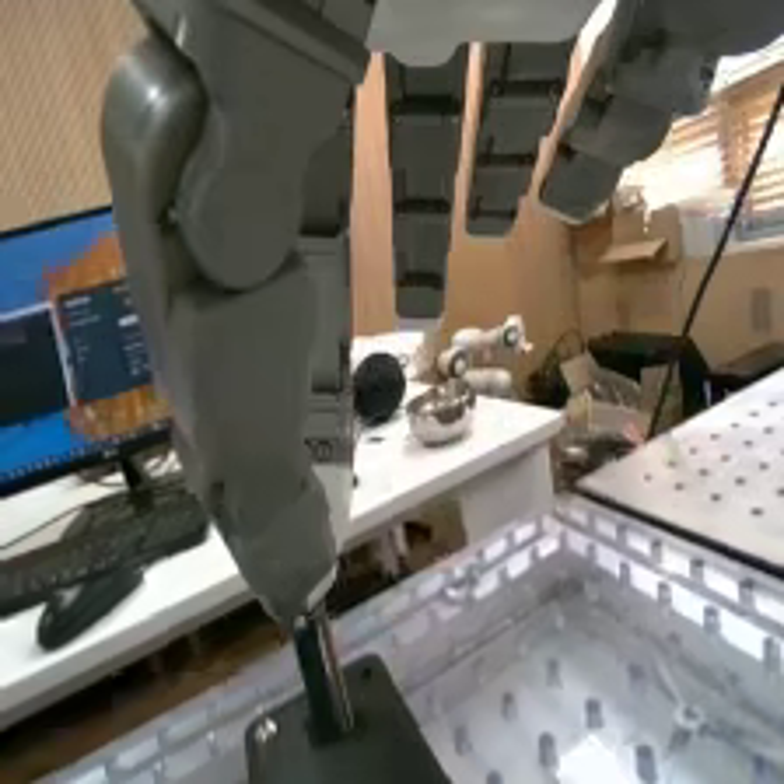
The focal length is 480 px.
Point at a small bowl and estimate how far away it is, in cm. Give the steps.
Position in the image: (446, 411)
Endpoints: (410, 427), (475, 401)
Size in the image = √((475 - 410)² + (427 - 401)²) = 70 px
Real size ≈ 10.8 cm
Depth = focal length × real size / size in the image = 480 × 10.8 / 70 = 74.1 cm
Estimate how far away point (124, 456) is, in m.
0.834
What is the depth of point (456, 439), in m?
0.742
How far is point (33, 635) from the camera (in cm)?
55.0
